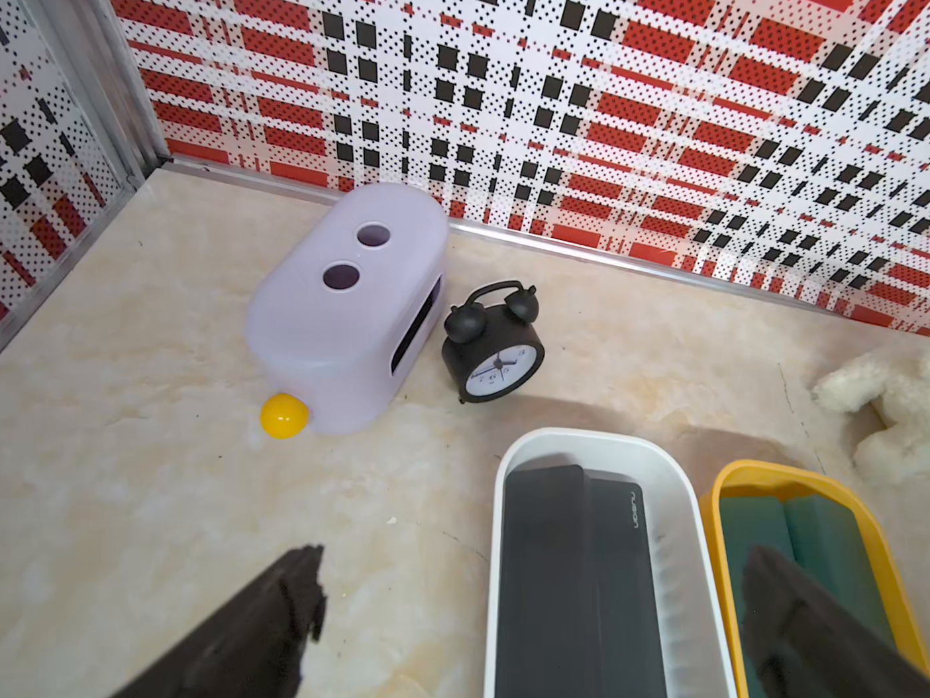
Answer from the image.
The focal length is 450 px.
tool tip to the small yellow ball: 11in
